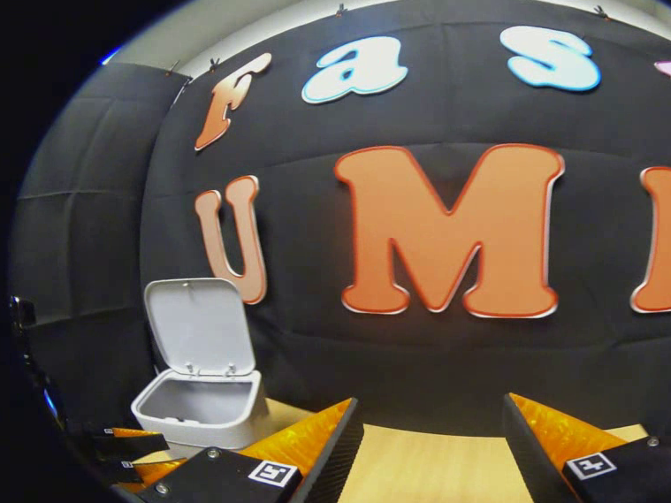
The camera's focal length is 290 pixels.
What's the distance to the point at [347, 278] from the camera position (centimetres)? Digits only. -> 50.8
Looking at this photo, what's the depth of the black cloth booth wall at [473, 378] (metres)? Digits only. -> 0.419
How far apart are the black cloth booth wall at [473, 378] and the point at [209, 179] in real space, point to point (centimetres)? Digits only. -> 78.7
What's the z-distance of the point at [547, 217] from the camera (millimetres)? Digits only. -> 340
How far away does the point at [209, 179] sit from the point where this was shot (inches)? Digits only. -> 26.5
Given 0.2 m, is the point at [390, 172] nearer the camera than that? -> No
